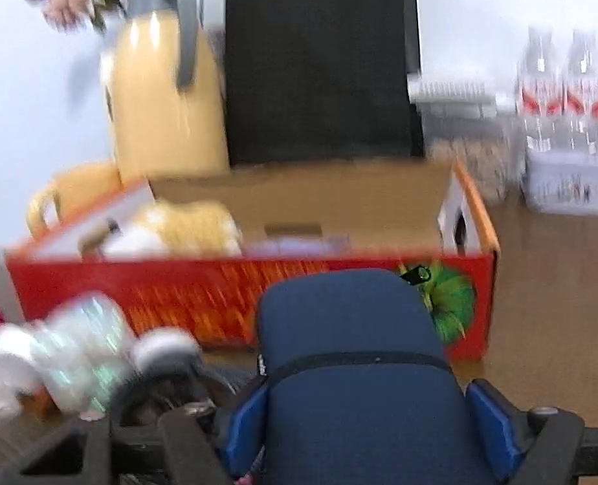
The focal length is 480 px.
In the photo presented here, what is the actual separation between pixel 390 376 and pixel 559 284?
0.887 feet

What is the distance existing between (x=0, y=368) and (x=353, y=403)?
0.511ft

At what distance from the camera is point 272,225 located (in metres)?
0.494

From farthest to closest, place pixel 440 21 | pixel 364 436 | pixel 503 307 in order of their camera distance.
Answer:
pixel 440 21 → pixel 503 307 → pixel 364 436

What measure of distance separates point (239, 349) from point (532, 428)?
0.219m

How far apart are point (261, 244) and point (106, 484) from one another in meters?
0.402

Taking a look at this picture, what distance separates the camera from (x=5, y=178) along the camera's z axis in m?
1.052

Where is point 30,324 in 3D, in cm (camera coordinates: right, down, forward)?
(-20.5, 5.7, 31.9)

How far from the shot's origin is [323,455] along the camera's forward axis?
104 mm

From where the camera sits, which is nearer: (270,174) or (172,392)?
(172,392)

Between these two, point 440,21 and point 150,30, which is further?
point 440,21

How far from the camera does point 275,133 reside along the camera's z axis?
2.063ft

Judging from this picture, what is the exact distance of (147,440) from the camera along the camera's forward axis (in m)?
0.088

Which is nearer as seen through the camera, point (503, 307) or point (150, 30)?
point (503, 307)

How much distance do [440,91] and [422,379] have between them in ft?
1.418

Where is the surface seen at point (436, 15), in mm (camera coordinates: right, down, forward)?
(180, -320, 599)

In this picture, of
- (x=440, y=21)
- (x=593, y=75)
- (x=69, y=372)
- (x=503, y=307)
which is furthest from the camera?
(x=440, y=21)

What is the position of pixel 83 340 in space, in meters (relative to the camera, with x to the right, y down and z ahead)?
(-0.111, 0.047, 0.224)

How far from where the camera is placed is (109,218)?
1.413 ft

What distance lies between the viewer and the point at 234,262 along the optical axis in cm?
25.8

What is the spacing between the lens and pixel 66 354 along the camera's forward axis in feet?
0.726

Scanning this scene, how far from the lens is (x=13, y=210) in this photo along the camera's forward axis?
107.5 centimetres

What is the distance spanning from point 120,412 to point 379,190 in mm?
325
